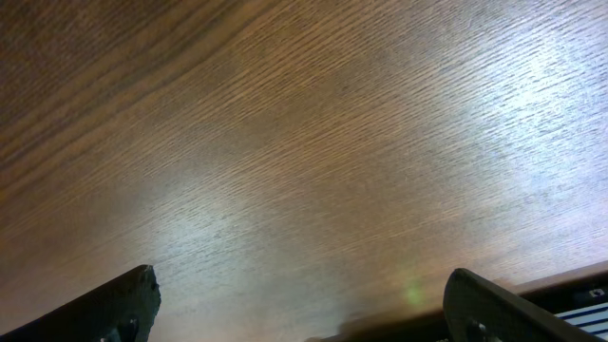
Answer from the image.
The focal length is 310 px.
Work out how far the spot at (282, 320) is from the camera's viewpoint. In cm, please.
32.2

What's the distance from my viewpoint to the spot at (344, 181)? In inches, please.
8.4

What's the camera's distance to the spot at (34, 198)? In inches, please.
9.2

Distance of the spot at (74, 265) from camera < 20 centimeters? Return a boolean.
False

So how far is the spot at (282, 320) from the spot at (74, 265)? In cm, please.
20.6

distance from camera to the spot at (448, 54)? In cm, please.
16.2

